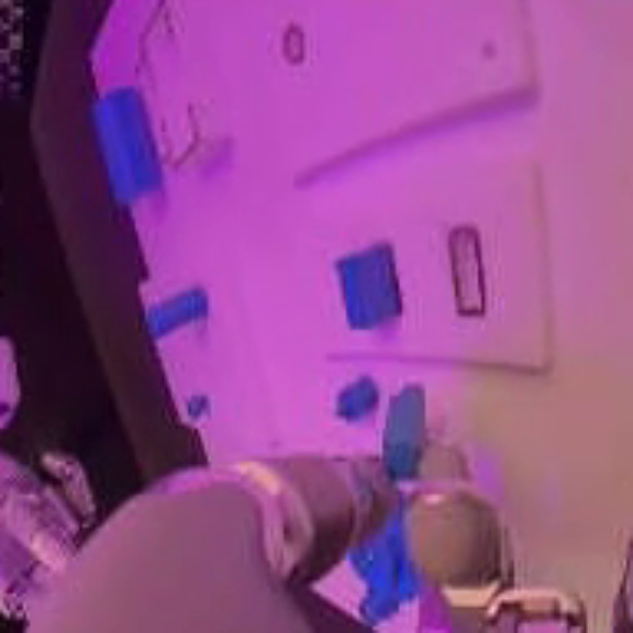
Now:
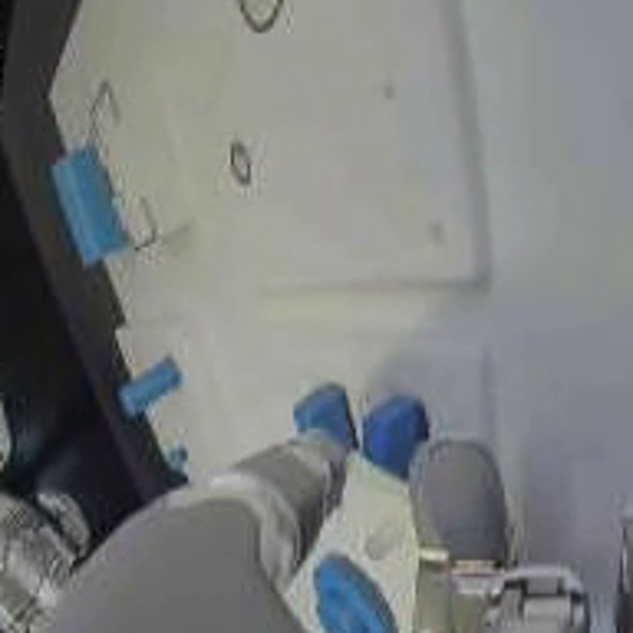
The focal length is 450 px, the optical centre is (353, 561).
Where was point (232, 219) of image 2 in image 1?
[280, 101]
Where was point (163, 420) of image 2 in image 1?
[184, 354]
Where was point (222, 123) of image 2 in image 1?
[278, 10]
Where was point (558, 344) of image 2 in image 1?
[604, 149]
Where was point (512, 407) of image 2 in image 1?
[562, 222]
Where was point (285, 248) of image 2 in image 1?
[333, 114]
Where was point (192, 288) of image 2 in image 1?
[228, 196]
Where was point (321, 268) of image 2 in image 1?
[371, 122]
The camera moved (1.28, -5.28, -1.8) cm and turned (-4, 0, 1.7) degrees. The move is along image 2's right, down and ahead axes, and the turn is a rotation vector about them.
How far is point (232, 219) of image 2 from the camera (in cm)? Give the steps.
Match in image 1: (280, 101)
Lens distortion: too large to triangulate
Estimated depth ≈ 15.4 cm
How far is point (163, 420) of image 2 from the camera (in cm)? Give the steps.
Match in image 1: (184, 354)
Lens distortion: too large to triangulate
Estimated depth ≈ 33.6 cm
